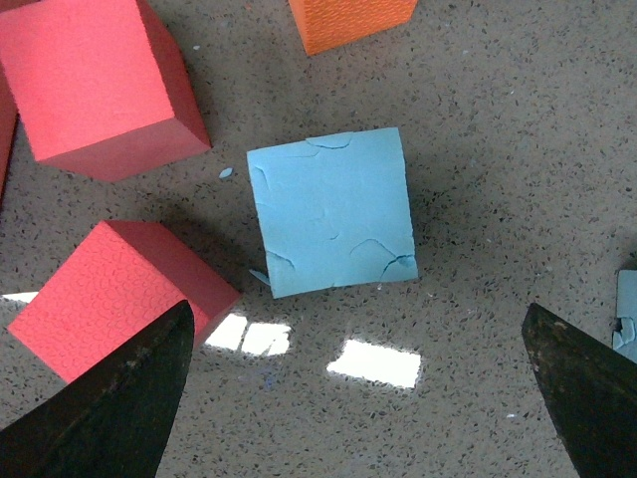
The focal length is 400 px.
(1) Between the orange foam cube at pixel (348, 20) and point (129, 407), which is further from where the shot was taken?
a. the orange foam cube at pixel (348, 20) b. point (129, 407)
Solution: a.
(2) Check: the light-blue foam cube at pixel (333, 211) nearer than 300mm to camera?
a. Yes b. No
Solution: a.
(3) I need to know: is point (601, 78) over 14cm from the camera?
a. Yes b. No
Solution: a.
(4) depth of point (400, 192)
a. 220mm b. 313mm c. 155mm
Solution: c.
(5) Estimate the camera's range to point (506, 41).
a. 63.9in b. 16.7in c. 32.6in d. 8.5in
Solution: d.
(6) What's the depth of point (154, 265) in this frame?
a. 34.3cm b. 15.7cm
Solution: b.
